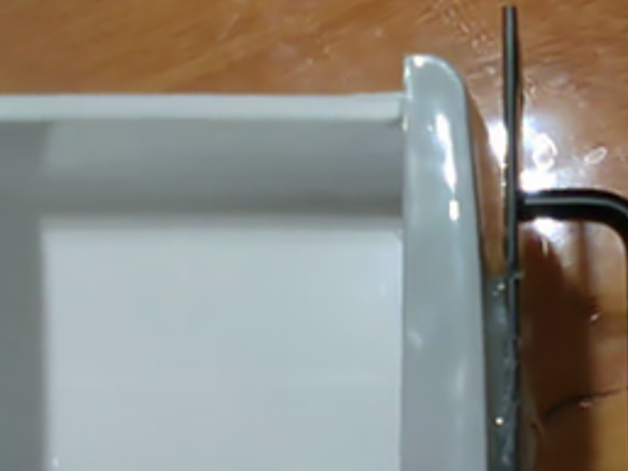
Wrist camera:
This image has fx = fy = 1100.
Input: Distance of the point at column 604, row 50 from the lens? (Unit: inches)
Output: 14.6
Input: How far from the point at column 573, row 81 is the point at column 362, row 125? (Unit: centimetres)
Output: 19.3
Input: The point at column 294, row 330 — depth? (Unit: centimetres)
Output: 27.8
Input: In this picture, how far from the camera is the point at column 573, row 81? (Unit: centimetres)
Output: 37.3
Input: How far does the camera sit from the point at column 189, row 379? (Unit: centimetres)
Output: 28.4
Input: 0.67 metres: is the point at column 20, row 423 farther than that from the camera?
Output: No.
